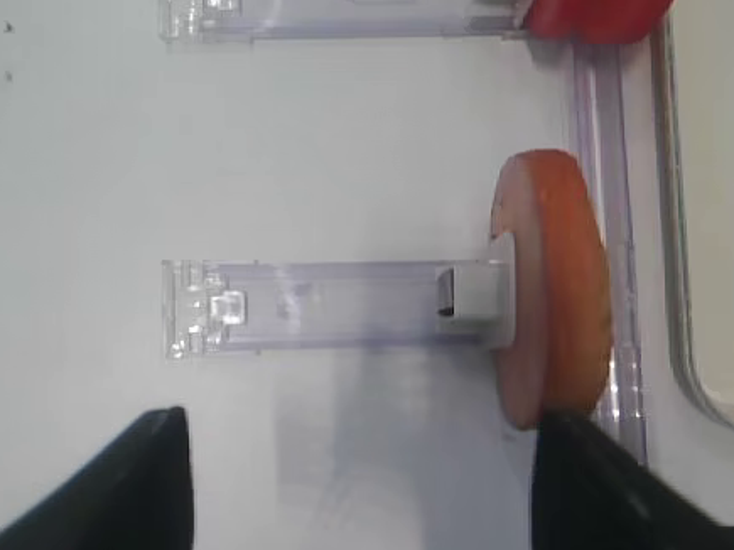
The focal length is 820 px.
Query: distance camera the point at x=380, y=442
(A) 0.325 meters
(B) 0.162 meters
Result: A
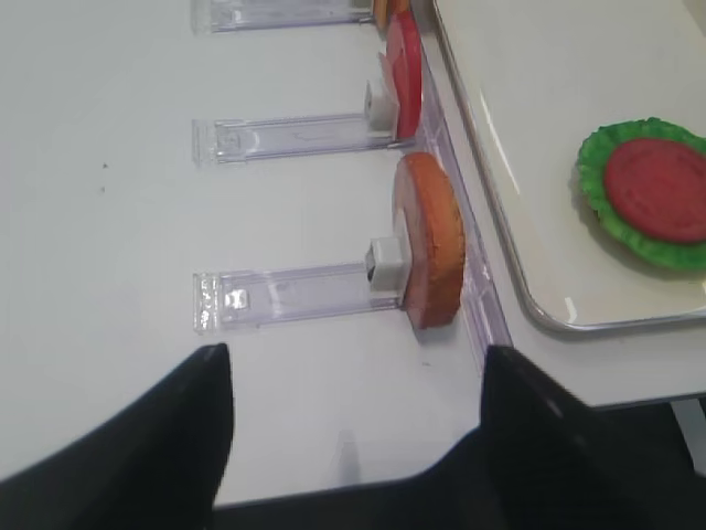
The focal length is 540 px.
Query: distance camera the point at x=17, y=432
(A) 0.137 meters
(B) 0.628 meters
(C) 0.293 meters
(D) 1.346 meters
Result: C
